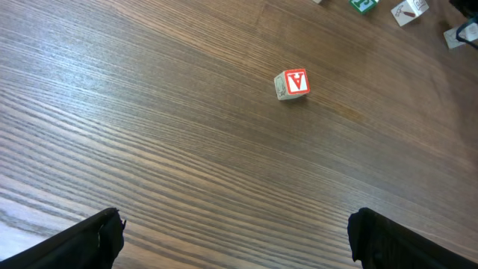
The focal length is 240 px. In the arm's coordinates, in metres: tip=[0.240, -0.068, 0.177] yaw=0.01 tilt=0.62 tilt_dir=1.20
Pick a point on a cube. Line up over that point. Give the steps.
Cube: pixel (291, 81)
Going straight down, the gripper lands at: (196, 182)
Offset right in the picture ≈ 0.104 m
Offset up in the picture ≈ 0.118 m
Picture right, in the arm's axes = (cos(yaw), sin(yaw)) = (cos(0.01), sin(0.01)) = (1.000, 0.010)
Picture up, in the arm's axes = (-sin(yaw), cos(yaw)) = (-0.010, 1.000)
Move = offset right × picture right + offset up × picture up = 0.104 × (1.000, 0.010) + 0.118 × (-0.010, 1.000) = (0.103, 0.119) m
Goal = tip + move = (0.240, -0.068) + (0.103, 0.119) = (0.343, 0.051) m
Distance to move = √(0.103² + 0.119²) = 0.157 m
Lined up before the move (within 0.02 m)? 0.157 ≥ 0.02, so no
